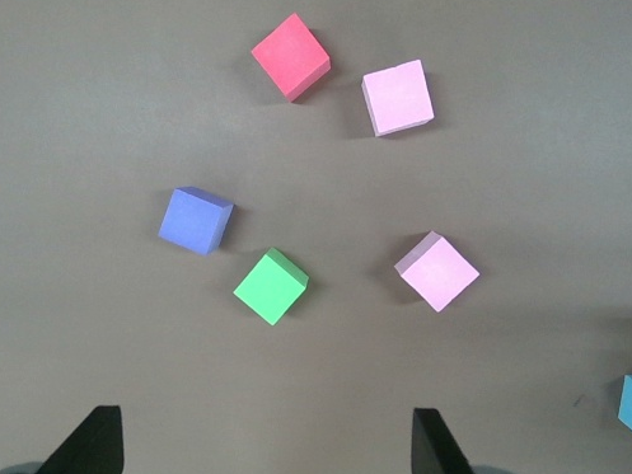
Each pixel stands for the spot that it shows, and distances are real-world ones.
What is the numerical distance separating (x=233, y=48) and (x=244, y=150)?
0.12 metres

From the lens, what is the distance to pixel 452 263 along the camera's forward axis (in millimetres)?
546

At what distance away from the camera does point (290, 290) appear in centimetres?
55.7

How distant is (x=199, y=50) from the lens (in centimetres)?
58.5

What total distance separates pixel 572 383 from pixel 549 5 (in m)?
0.45

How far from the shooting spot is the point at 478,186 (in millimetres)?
593

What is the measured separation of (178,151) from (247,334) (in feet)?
0.81

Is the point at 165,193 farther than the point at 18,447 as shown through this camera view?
No

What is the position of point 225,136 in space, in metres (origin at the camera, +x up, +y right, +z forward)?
(0.122, -0.110, 0.598)

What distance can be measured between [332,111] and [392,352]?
308 mm

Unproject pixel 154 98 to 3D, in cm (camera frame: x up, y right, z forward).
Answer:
(16.8, -19.6, 59.5)

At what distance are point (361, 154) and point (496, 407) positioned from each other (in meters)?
0.36

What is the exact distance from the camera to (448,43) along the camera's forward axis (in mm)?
573

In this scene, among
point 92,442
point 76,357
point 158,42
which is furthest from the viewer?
point 76,357

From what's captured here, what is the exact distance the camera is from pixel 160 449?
0.66 m

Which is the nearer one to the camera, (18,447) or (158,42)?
(158,42)

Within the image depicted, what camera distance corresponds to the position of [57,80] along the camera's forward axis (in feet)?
1.96

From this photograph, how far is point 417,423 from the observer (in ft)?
0.47

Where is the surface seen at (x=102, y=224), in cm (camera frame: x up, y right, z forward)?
(1.6, -27.3, 61.9)

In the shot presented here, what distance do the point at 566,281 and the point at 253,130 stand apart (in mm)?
420

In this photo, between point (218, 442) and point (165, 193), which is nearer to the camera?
point (165, 193)

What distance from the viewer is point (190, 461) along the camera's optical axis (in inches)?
25.96

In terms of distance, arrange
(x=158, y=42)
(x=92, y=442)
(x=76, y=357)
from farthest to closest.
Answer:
1. (x=76, y=357)
2. (x=158, y=42)
3. (x=92, y=442)
